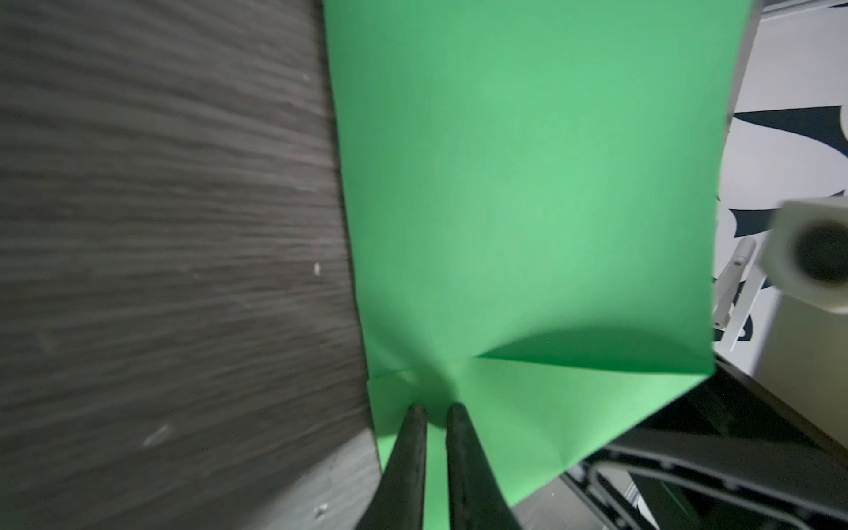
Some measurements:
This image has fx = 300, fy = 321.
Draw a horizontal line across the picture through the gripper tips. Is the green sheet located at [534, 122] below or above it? Above
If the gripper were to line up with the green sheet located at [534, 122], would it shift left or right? Right
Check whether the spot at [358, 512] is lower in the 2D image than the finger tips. Yes
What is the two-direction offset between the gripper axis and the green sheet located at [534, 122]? 2.4cm to the right / 8.2cm up
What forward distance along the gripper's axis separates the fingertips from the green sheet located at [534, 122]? Roughly 1.2cm
